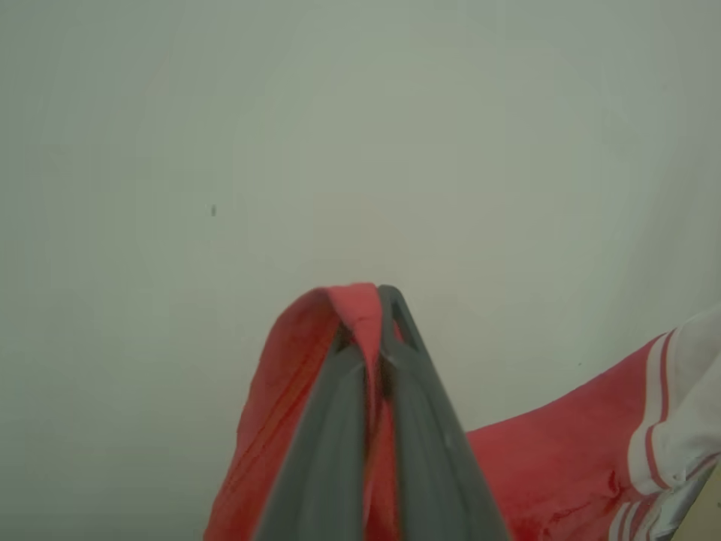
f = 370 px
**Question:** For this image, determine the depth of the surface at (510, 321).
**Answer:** About 46.9 cm

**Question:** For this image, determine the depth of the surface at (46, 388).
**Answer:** About 26.9 cm

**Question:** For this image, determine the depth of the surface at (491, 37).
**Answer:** About 36.1 cm

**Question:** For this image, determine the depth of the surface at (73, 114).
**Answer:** About 24.3 cm

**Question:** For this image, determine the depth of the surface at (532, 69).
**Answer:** About 39.8 cm

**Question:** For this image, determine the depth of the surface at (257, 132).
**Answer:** About 29.4 cm

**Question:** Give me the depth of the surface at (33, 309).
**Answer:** About 25.6 cm

